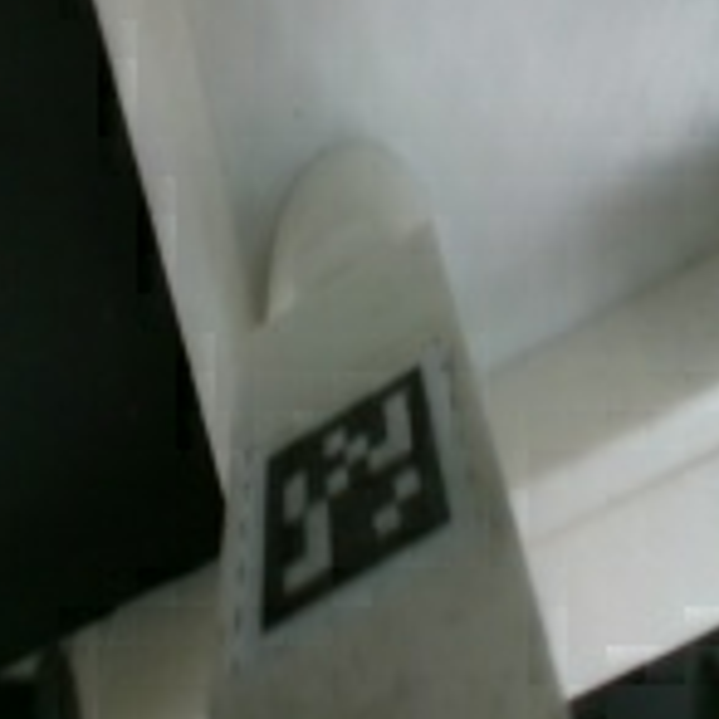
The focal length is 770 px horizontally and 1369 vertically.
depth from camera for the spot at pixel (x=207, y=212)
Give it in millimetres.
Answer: around 129 millimetres
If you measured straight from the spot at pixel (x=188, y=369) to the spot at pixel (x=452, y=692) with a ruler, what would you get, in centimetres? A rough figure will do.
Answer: around 10 centimetres
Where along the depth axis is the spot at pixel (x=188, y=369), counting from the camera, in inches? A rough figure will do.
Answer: around 6 inches
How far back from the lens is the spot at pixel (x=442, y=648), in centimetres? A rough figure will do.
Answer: around 7 centimetres
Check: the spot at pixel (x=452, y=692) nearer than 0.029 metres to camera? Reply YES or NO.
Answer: NO
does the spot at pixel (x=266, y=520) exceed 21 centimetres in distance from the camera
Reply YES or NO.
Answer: NO
